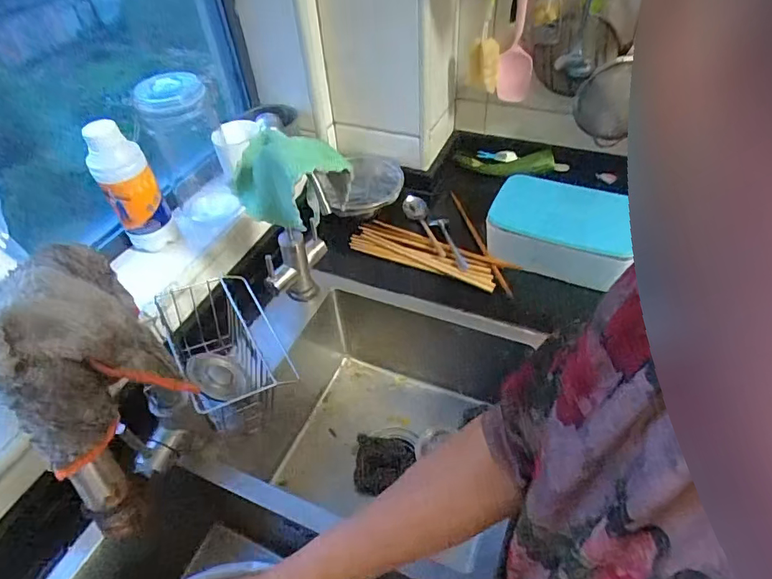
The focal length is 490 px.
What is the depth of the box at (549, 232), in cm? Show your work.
Endpoints: (485, 220), (632, 250)
True size ≈ 23.6 cm
Size in pixels = √((632 − 485)² + (250 − 220)²) = 150 px
Depth = focal length × true size ÷ size in pixels = 490 × 23.6 ÷ 150 = 77.1 cm
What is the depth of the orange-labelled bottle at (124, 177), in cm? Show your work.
Endpoints: (92, 121), (165, 246)
True size ≈ 19.7 cm
Size in pixels = √((165 − 92)² + (246 − 121)²) = 145 px
Depth = focal length × true size ÷ size in pixels = 490 × 19.7 ÷ 145 = 66.6 cm
